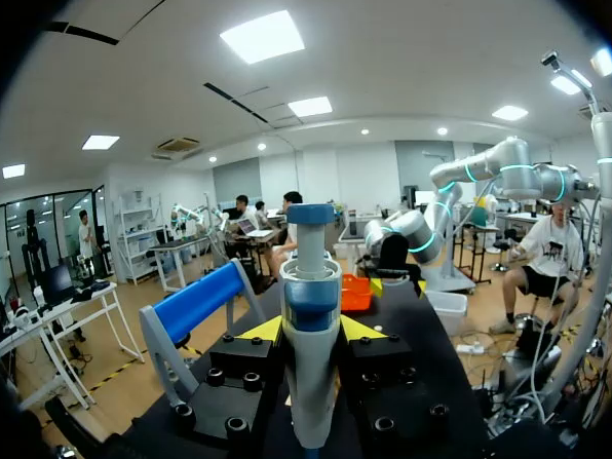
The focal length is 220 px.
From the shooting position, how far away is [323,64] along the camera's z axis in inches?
73.35

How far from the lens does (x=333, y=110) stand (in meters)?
3.296

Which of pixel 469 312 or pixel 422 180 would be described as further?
pixel 422 180

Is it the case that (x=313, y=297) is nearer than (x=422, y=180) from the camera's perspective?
Yes

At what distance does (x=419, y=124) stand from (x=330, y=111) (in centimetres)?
202.4

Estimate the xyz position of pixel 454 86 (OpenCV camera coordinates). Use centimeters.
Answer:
(202.9, -200.5, 200.1)

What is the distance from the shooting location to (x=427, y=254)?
60.8 centimetres

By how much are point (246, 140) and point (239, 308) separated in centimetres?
322.8

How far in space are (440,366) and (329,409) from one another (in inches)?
18.55

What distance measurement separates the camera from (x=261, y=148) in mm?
4943

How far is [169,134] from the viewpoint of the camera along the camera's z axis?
9.610 ft

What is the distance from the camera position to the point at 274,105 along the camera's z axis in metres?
2.850

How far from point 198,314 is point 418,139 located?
236.61 inches

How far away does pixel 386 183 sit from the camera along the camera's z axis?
5251mm

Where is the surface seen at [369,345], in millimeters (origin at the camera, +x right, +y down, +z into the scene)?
(23, 42, 68)

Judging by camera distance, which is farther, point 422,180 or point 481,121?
point 422,180

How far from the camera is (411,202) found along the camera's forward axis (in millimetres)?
5024

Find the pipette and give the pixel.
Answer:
(310,278)
